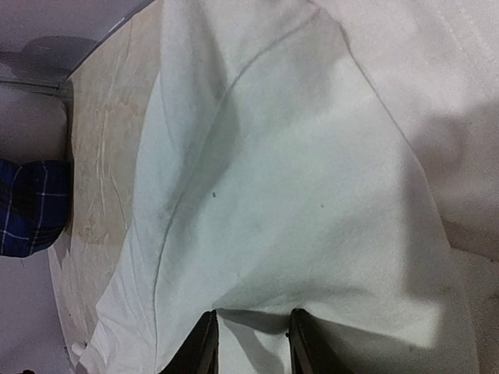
Input: How far does the arm still need to advance before the fingertips are even with the garment at [35, 188] (mm)?
Output: 165 millimetres
Input: How far does the arm still need to advance before the fingertips are even with the white cloth at [283, 198] (mm)?
Output: 26 millimetres
Input: Is the garment at [35, 188] sitting left or right of the fingertips?
Output: left
